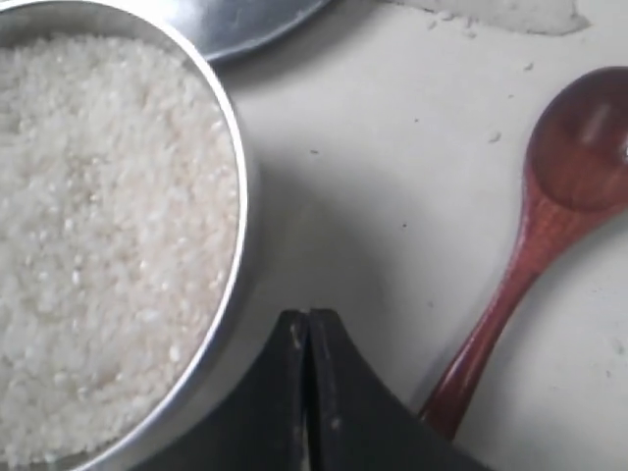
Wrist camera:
camera to pixel (110, 302) distance pls
Measure in mm. Just the number.
133

Looking at this photo, what's the depth of pixel (303, 137), in mm? Just the number.
193

From the camera's viewpoint, is pixel (233, 319) closer in than pixel (175, 419)? Yes or no?
yes

Looking at this photo, is pixel (195, 258) or pixel (330, 304) farther from where the picture was taken?
pixel (330, 304)

Distance of pixel (517, 30) from the lens, in mm? Just the number.
184

